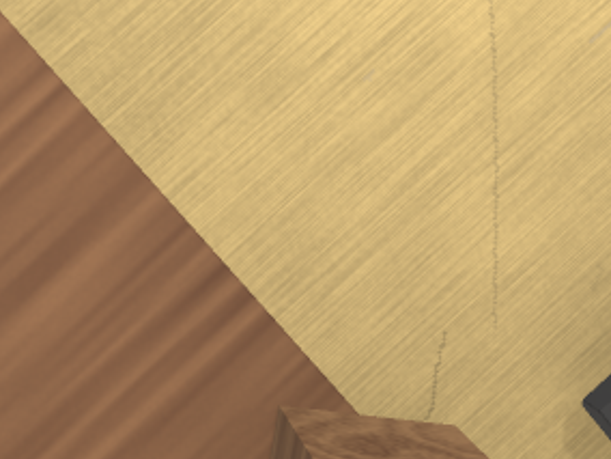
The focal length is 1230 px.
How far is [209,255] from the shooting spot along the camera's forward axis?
0.156m

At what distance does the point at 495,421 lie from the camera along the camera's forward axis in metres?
0.169

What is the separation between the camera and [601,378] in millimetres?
171

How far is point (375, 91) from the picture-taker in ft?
0.515

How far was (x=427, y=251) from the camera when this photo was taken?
162 millimetres
